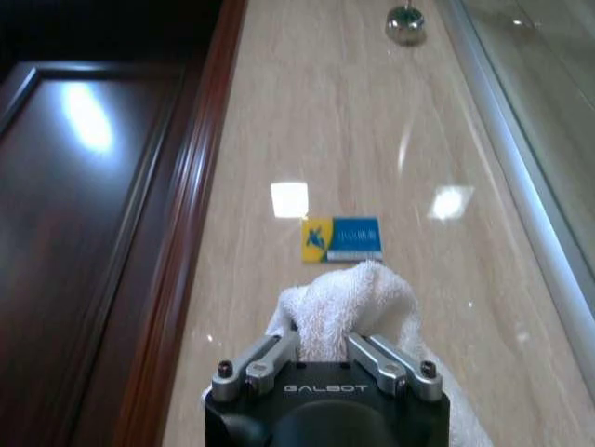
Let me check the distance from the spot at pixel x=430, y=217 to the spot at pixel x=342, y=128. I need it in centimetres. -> 21.4
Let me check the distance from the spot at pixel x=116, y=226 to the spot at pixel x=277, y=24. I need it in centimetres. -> 53.3
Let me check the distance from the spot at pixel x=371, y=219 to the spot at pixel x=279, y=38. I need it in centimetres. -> 46.3
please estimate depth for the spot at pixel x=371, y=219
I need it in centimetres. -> 48.9
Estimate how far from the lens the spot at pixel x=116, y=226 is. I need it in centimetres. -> 62.2
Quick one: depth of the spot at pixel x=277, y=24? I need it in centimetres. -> 78.2
